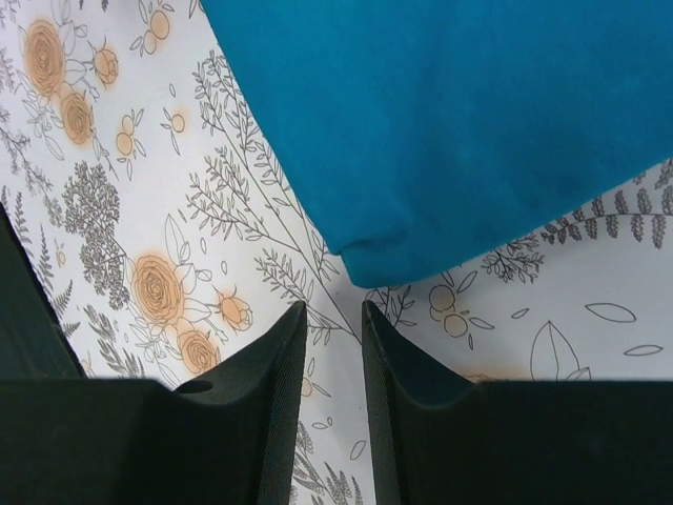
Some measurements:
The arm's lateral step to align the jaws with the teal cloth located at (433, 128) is 3 cm right.
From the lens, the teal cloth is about 12 cm away.
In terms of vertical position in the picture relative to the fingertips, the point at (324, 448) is further down.
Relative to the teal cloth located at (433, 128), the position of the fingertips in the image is lower.
